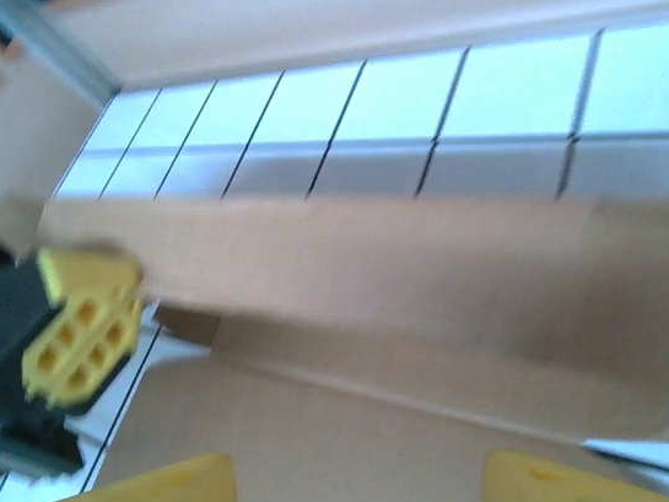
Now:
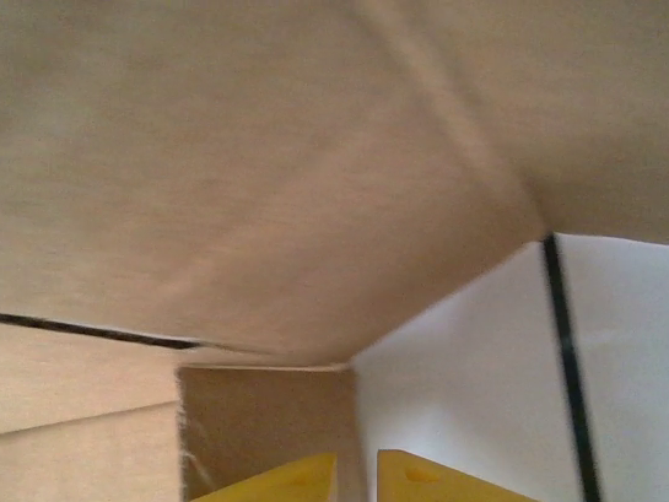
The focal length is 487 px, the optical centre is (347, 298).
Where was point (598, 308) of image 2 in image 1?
out of view
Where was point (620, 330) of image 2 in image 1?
out of view
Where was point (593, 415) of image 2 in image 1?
out of view
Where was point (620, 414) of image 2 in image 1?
out of view
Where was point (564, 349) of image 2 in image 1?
out of view
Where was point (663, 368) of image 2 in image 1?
out of view
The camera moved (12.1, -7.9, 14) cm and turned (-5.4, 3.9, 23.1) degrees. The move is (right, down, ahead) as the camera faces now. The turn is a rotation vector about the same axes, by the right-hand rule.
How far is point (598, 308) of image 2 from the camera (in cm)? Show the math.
Same point in image 1: out of view, so can't triangulate
Estimated depth ≈ 10.2 cm
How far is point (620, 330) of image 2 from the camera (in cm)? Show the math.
Same point in image 1: out of view, so can't triangulate
Estimated depth ≈ 9.9 cm
